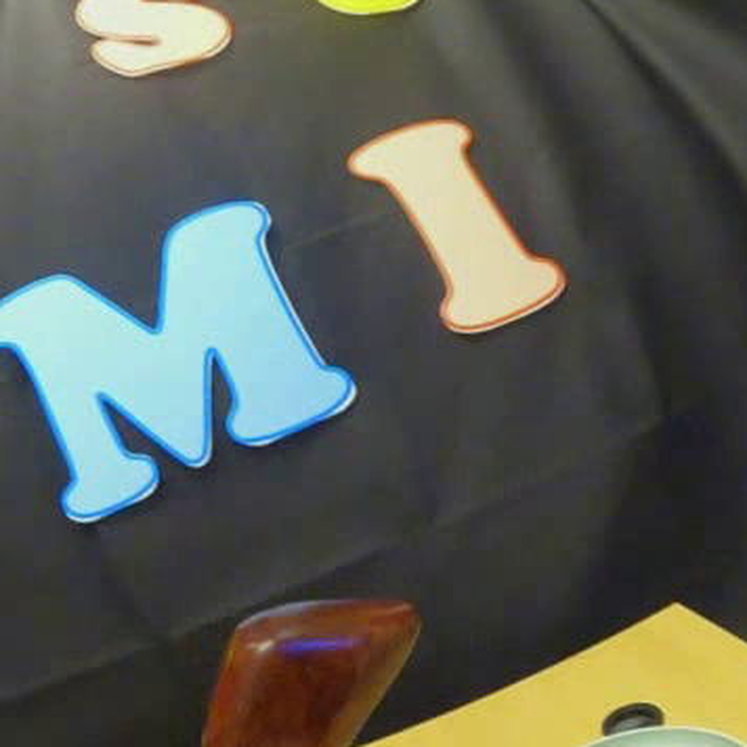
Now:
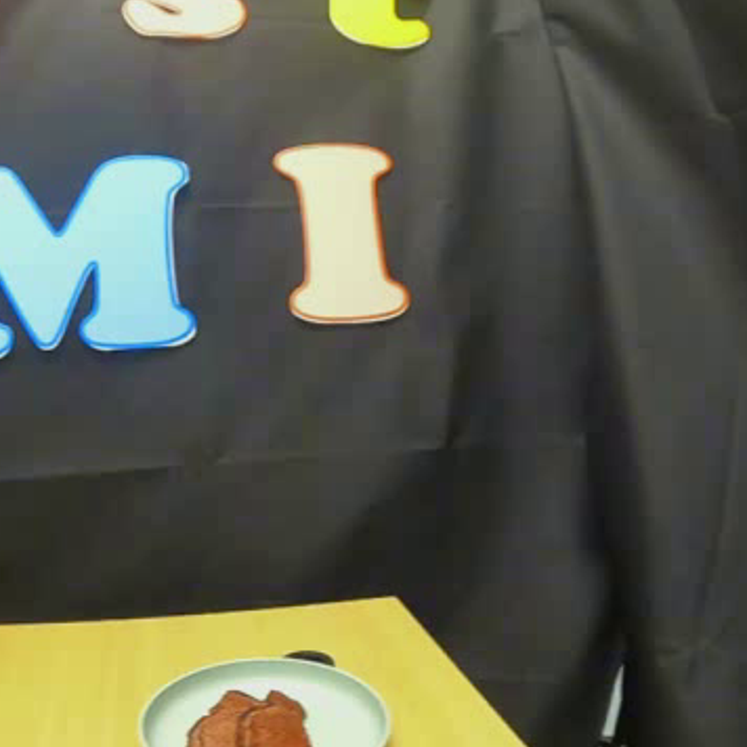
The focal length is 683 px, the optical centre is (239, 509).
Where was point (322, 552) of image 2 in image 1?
[580, 582]
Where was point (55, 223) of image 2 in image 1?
[146, 319]
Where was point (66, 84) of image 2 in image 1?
[78, 160]
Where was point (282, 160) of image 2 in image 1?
[357, 164]
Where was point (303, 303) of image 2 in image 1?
[455, 314]
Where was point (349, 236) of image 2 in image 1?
[469, 223]
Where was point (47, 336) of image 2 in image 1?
[193, 450]
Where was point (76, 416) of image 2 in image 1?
[262, 527]
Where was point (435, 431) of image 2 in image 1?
[650, 409]
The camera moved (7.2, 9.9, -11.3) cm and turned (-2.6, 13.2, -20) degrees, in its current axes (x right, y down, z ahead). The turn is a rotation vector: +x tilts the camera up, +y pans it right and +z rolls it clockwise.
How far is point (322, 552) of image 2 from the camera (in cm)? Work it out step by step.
In image 1: (580, 582)
Lens distortion: too large to triangulate
Depth by eye: about 91.4 cm
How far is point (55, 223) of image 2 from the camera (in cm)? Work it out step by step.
In image 1: (146, 319)
Lens distortion: too large to triangulate
Depth by eye: about 80.6 cm
